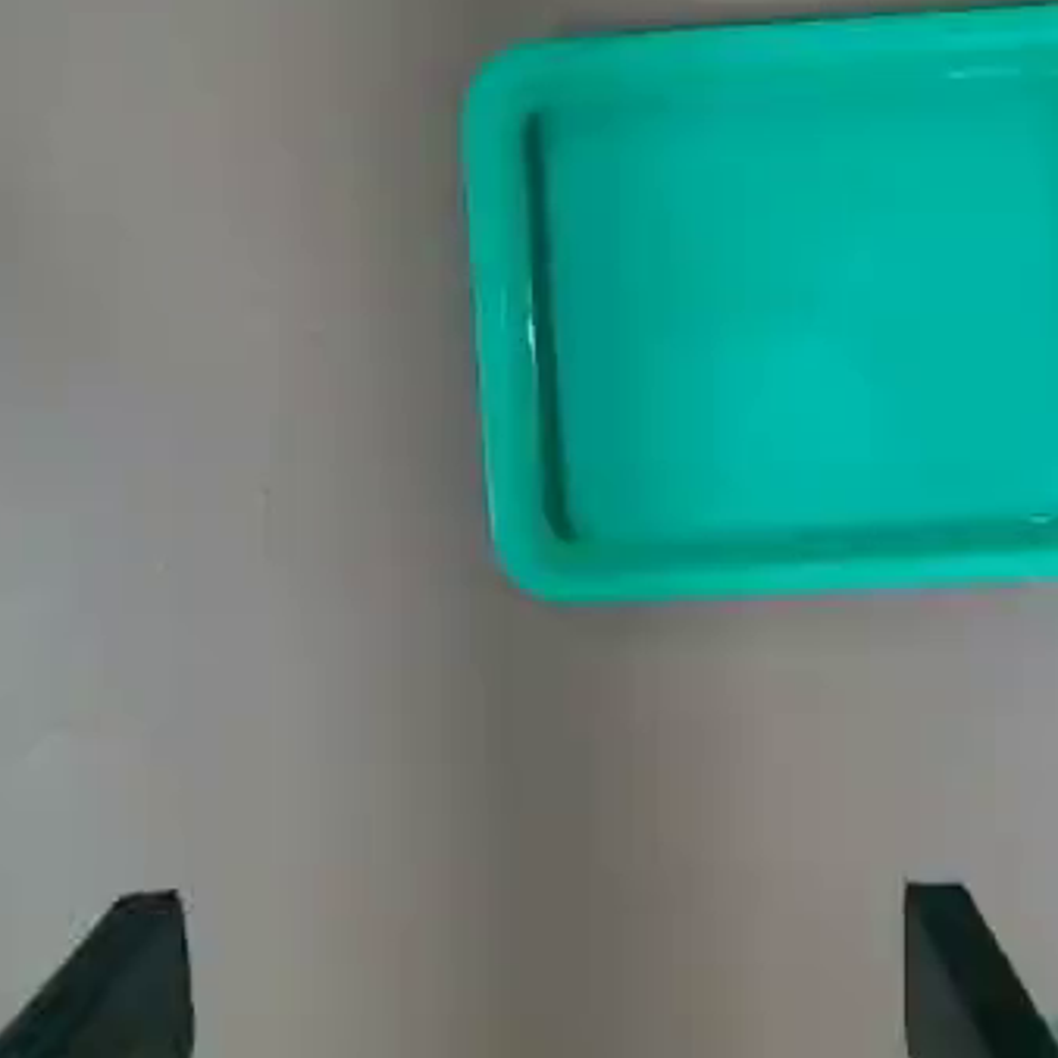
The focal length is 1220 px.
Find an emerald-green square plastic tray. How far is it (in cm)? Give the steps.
Location: (831, 289)
Endpoints: (819, 22), (855, 588)
Apparent size = √((855 − 819)² + (588 − 22)²) = 567 px
Actual size ≈ 26.6 cm
Depth = focal length × actual size ÷ apparent size = 1220 × 26.6 ÷ 567 = 57.2 cm
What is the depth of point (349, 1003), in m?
0.65
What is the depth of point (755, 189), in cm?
59.0
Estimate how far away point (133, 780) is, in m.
0.64
